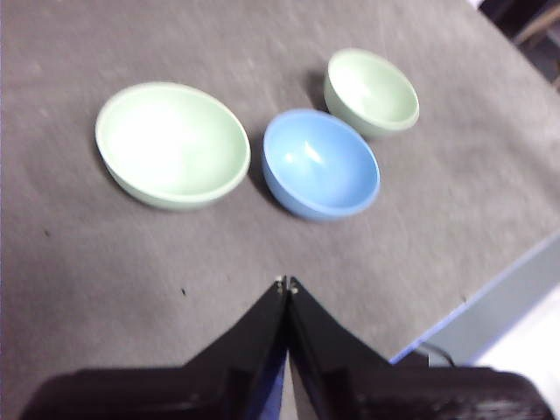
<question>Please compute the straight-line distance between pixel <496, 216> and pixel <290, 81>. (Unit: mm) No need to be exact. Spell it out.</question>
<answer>three hundred fifty-three millimetres</answer>
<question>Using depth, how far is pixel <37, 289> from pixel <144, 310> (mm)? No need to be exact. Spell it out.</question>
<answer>eighty-three millimetres</answer>
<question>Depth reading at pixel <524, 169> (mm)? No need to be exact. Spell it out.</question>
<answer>six hundred sixty-five millimetres</answer>
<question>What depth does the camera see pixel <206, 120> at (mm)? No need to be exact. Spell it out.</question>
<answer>four hundred twenty-two millimetres</answer>
